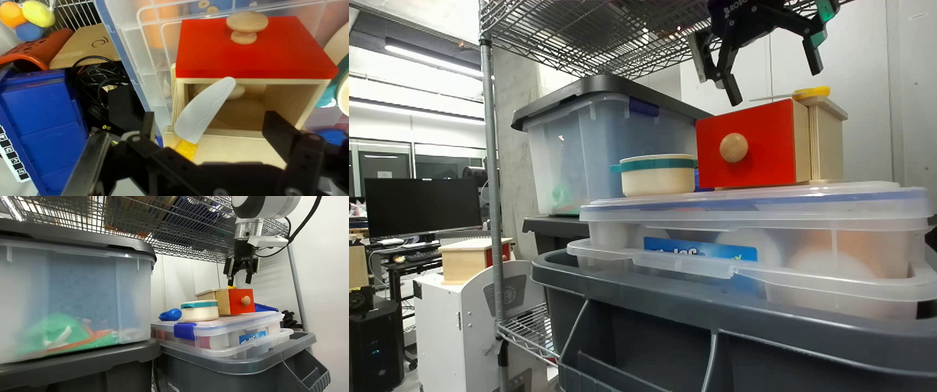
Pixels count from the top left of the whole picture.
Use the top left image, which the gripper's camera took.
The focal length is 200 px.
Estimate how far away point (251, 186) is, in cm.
7.9
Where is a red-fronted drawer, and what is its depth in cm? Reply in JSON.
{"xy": [240, 59], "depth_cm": 15.6}
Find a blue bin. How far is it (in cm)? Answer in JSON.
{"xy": [41, 101], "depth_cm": 41.4}
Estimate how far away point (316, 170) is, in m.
0.08
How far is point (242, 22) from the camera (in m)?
0.16
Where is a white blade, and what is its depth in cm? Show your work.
Position in the image: (203, 111)
Endpoints: (193, 98), (215, 113)
Size in pixels = sqrt((215 - 193)**2 + (113 - 98)**2) = 27 px
Physical size ~ 2.2 cm
Distance = focal length * physical size / size in pixels = 200 * 2.2 / 27 = 16.3 cm
